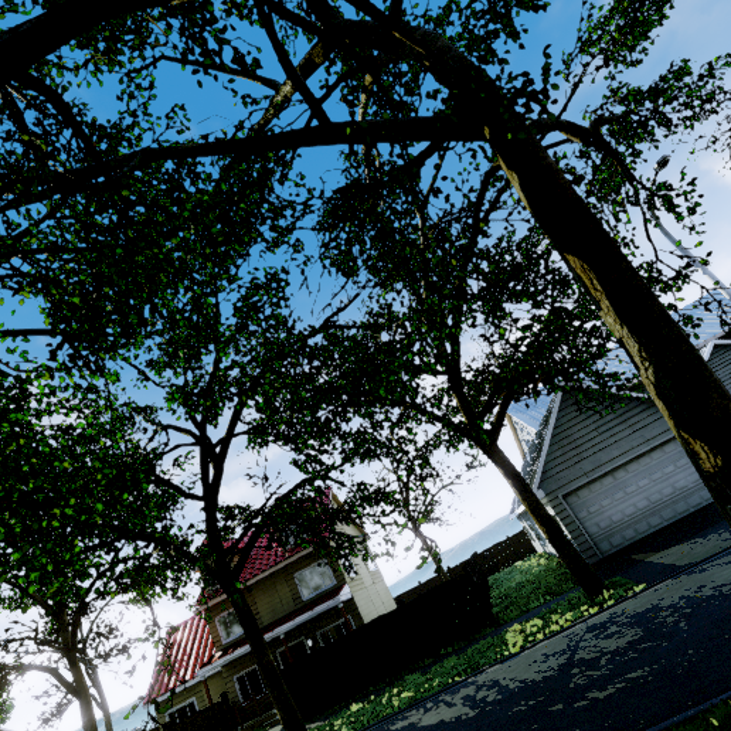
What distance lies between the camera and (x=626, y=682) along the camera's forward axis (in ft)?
23.6

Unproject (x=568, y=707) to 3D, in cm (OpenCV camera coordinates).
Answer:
(337, 573, 732)

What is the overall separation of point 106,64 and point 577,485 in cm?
1971

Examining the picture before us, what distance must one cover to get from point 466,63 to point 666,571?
1326 centimetres

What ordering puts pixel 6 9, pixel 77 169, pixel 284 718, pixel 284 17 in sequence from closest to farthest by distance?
pixel 284 17
pixel 77 169
pixel 6 9
pixel 284 718

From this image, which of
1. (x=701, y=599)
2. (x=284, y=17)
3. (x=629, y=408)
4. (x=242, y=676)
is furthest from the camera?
(x=242, y=676)

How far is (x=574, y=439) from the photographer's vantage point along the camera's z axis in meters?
17.7

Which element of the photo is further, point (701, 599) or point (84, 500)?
point (84, 500)

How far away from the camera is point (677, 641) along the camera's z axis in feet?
25.5

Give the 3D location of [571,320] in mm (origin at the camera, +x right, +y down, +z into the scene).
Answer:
(7529, -1544, 17072)

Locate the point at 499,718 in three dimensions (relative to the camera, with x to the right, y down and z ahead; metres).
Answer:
(2.51, 6.70, 8.23)

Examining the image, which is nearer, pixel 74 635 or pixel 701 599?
pixel 701 599

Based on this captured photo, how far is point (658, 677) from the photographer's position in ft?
22.4

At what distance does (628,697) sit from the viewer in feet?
21.9

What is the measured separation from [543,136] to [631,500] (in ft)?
43.3

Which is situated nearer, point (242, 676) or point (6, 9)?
point (6, 9)

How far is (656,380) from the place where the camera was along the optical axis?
5293 millimetres

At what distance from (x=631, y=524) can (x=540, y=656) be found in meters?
7.83

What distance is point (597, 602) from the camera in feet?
40.6

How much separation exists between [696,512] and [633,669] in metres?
10.7

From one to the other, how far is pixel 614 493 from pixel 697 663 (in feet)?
35.9

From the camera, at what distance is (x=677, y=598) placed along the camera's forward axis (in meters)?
9.87

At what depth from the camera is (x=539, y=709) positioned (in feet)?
25.6
